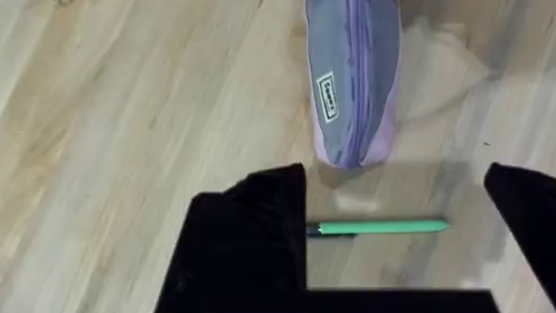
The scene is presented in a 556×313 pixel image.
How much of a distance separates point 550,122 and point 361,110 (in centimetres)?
18.7

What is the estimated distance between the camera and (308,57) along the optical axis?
1.340 ft

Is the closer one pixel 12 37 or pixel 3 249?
pixel 3 249

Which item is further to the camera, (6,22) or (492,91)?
(6,22)

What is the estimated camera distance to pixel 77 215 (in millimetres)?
440

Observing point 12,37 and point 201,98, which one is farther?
point 12,37

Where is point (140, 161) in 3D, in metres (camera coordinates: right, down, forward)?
(-0.142, 0.005, 0.433)

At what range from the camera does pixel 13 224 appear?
454mm

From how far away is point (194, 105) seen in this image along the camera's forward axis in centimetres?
42.8

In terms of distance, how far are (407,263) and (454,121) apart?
5.46 inches

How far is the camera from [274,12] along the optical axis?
422 mm

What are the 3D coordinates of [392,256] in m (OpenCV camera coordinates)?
(0.105, 0.092, 0.369)

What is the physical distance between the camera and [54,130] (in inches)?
18.08

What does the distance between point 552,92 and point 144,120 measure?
0.40 m

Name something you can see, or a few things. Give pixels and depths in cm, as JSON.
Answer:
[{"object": "small white label", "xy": [329, 96], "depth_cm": 33.9}]

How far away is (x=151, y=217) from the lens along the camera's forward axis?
423 mm

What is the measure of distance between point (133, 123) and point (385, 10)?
27.8cm

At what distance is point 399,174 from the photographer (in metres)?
0.38
